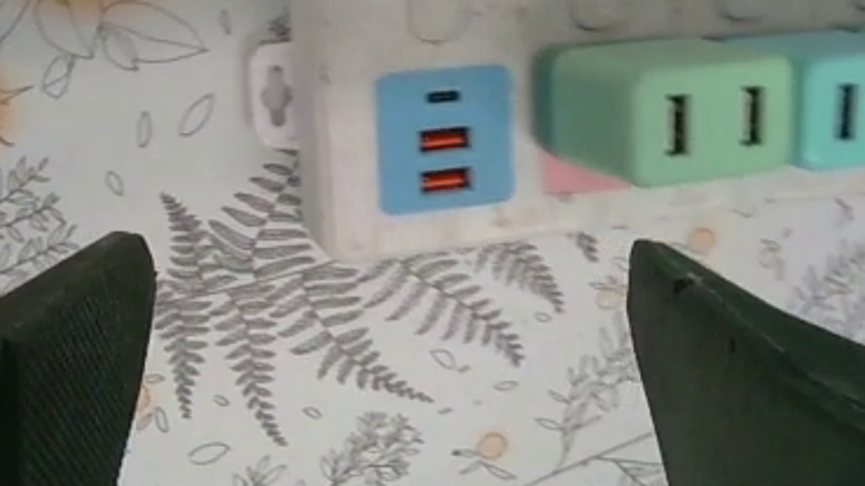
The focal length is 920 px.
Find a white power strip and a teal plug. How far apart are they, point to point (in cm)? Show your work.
White power strip: pixel (384, 3), depth ~ 21.1 cm
Teal plug: pixel (646, 113), depth ~ 18.3 cm
Gap in the image plane ~ 5.8 cm
Depth gap = 21.1 - 18.3 = 2.8 cm
Straight-line distance = sqrt(gap in the image plane**2 + depth gap**2) = sqrt(5.8**2 + 2.8**2) = 6.4 cm
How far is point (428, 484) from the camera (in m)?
0.27
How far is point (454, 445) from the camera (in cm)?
26.9
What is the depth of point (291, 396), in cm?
25.2
